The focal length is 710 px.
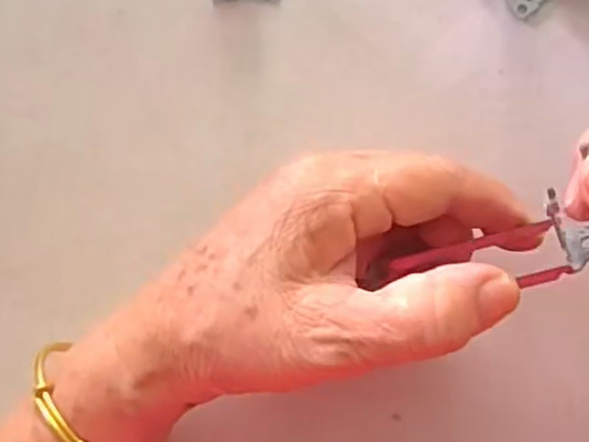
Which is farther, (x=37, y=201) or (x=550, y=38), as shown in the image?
(x=37, y=201)

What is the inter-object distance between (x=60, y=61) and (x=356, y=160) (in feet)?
0.565

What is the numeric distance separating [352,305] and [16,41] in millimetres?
223

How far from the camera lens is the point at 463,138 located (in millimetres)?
310

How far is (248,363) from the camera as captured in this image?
0.764 ft

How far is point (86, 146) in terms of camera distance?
0.341m

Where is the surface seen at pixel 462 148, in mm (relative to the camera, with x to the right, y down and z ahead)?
(75, -33, 310)

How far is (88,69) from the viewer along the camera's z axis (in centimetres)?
33.8

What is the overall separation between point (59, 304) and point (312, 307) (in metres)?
0.166

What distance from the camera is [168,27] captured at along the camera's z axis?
33.1 centimetres

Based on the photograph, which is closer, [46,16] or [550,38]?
[550,38]

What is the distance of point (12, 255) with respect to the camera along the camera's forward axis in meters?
0.347

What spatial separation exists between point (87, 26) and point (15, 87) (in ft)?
0.149

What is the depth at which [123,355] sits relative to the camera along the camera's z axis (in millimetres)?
253

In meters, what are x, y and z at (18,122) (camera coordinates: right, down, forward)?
(-0.132, -0.049, 0.343)

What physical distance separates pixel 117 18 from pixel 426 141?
15.8 centimetres

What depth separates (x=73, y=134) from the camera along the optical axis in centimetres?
34.1

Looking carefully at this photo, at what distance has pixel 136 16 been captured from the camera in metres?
0.333

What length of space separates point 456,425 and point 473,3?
18.8 centimetres

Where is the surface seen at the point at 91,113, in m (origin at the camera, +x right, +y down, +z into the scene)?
(-0.096, -0.052, 0.339)

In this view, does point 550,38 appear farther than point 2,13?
No
